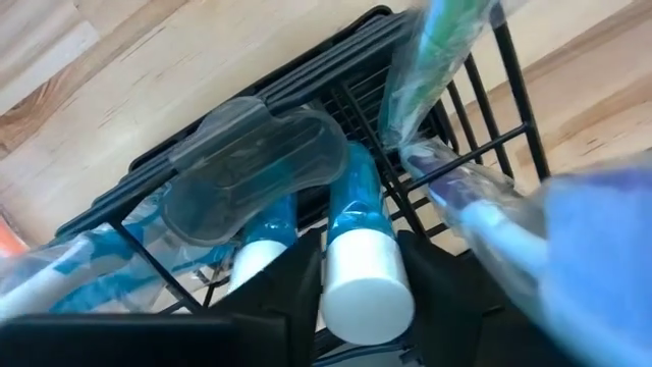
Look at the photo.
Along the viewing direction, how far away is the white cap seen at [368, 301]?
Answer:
approx. 7.8 centimetres
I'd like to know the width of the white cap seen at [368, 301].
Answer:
approx. 2.0 centimetres
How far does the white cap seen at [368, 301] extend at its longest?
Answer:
approx. 2.8 centimetres
